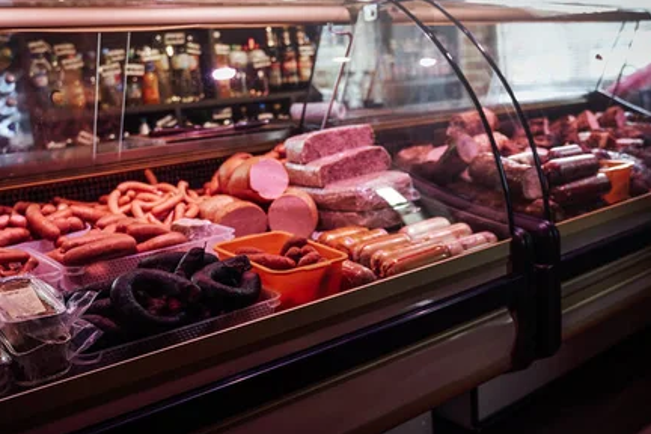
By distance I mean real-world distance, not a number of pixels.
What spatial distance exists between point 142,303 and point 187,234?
0.58 m

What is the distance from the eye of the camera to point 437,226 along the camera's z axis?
2.74 meters

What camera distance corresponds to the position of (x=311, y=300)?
7.40ft

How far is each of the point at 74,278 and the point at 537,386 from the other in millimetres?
2161

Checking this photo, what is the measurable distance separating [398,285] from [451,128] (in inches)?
44.8

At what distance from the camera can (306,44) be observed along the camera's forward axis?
6061 mm

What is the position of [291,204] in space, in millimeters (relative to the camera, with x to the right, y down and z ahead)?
(-123, -47, 2755)

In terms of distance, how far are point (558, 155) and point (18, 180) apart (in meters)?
2.15

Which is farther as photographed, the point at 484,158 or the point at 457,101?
the point at 457,101

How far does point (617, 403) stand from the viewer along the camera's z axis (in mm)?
3309

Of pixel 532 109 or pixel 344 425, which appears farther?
pixel 532 109

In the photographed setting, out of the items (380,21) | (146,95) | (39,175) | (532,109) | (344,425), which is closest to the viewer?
(344,425)

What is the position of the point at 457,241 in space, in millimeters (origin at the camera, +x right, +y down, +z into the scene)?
(461, 87, 2600)

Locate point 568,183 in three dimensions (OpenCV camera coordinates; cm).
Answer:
(101, -14, 306)

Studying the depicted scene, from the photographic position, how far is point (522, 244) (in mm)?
2647

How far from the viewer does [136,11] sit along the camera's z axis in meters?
2.35

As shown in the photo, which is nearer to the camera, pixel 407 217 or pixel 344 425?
pixel 344 425

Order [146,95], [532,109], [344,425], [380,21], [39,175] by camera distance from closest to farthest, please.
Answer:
[344,425] < [39,175] < [380,21] < [532,109] < [146,95]

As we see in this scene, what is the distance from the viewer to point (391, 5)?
3151 millimetres

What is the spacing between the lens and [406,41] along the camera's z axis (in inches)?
141

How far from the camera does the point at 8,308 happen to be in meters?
1.80

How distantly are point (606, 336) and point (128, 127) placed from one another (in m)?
3.46

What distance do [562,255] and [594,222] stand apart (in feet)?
0.87
